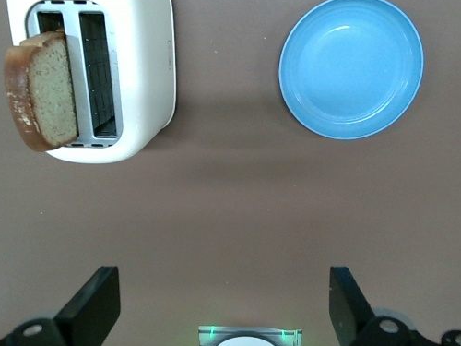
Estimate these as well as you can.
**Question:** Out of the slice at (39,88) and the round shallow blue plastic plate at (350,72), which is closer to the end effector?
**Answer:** The slice

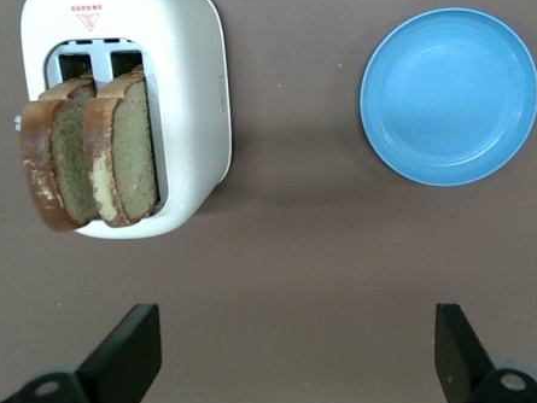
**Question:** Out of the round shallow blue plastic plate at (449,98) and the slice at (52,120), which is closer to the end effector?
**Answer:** The slice

